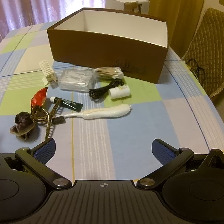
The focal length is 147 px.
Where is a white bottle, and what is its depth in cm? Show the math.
Position in the image: (120, 91)
Opposite edges: (108, 95), (129, 89)
Size in pixels = √((129 - 108)² + (95 - 89)²) = 22 px
True size ≈ 5.2 cm
Depth = focal length × true size / size in pixels = 147 × 5.2 / 22 = 34.7 cm
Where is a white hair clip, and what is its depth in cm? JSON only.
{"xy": [48, 71], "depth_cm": 36.3}
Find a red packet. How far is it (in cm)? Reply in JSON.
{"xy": [39, 96], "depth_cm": 31.8}
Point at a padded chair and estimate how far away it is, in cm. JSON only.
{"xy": [220, 51], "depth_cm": 60.2}
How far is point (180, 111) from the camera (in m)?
0.332
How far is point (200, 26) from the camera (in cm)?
71.1
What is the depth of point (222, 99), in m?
0.716
